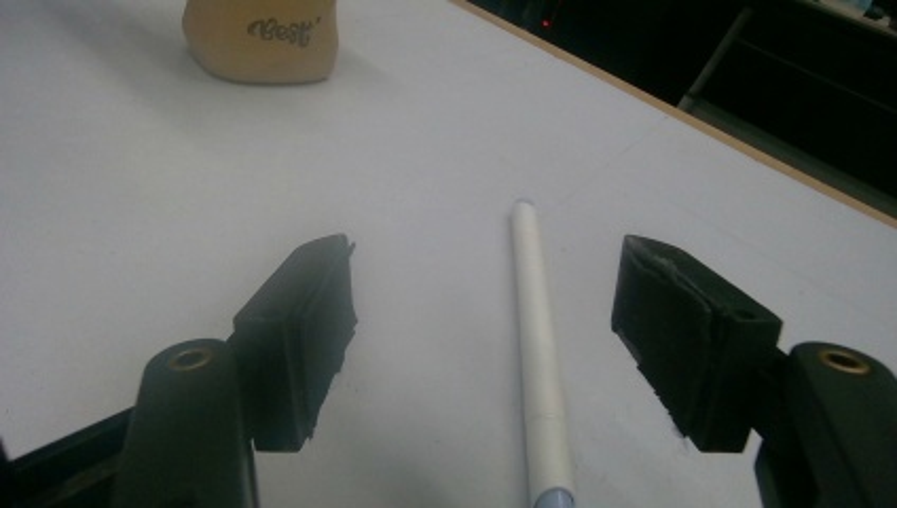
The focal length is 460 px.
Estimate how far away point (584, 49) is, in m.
1.762
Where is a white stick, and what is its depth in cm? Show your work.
Pixel: (538, 350)
Endpoints: (522, 356), (558, 353)
Size in the image = sqrt((558 - 522)^2 + (356 - 353)^2) = 36 px
Real size ≈ 1.3 cm
Distance from the camera = focal length * real size / size in the image = 460 * 1.3 / 36 = 16.6 cm
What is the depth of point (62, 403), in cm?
12.0
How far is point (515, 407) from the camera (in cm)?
15.4
